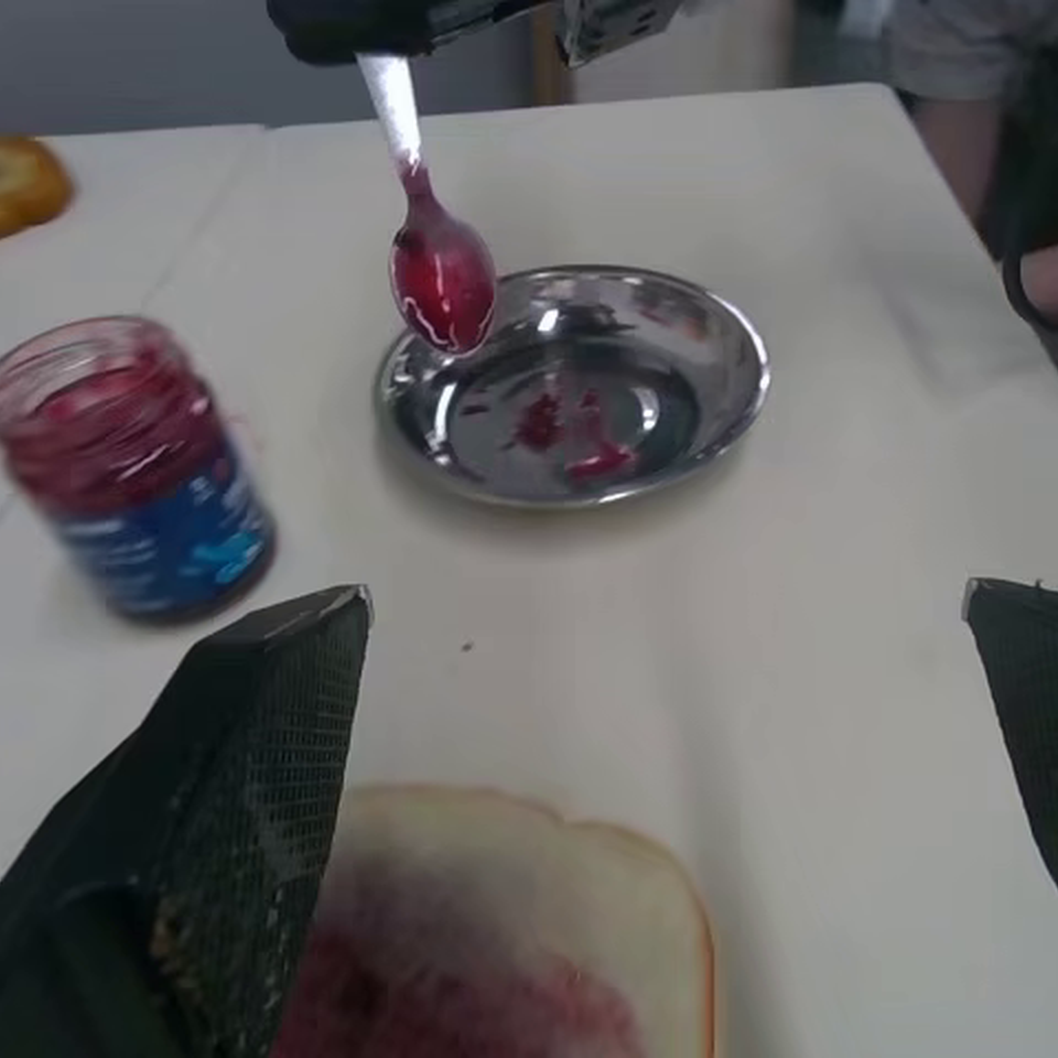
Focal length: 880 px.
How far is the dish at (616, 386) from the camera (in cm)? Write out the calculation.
Physical size ≈ 13.9 cm
Opposite edges: (378, 386), (768, 386)
Size in the image = 768 − 378 = 390 px
Distance = focal length × physical size ÷ size in the image = 880 × 13.9 ÷ 390 = 31.4 cm
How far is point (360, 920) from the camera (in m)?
0.198
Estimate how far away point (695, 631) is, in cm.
26.0
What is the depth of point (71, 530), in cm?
24.4
